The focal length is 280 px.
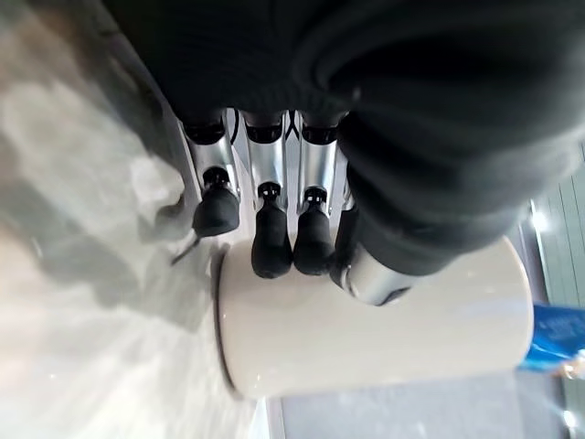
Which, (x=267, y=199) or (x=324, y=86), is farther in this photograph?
(x=267, y=199)

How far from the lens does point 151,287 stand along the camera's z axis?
3.55 inches

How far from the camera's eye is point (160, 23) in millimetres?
68

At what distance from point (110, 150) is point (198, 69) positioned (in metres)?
0.032

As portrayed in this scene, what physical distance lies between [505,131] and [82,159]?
84mm

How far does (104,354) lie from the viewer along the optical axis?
0.225ft

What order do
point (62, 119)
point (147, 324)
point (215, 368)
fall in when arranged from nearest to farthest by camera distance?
point (62, 119)
point (147, 324)
point (215, 368)

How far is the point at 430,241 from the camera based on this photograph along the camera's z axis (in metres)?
0.070

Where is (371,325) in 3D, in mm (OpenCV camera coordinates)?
(36, 45, 144)

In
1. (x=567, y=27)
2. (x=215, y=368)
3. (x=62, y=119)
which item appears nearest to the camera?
(x=567, y=27)

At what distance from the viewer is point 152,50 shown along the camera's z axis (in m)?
0.076

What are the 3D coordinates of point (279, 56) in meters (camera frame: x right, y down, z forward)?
(-0.005, -0.042, 0.067)

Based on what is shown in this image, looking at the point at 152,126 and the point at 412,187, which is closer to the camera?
the point at 412,187

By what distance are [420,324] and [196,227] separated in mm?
119

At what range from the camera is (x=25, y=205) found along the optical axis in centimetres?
5.1

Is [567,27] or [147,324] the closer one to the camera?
[567,27]

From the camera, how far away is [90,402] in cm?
6.3

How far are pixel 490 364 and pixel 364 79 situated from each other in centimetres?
16.3

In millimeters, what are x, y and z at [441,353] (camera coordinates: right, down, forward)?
(73, 60, 147)

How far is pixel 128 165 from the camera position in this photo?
8.3 centimetres

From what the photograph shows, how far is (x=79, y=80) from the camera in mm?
66

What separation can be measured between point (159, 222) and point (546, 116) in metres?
0.103

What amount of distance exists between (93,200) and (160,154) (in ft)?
0.132
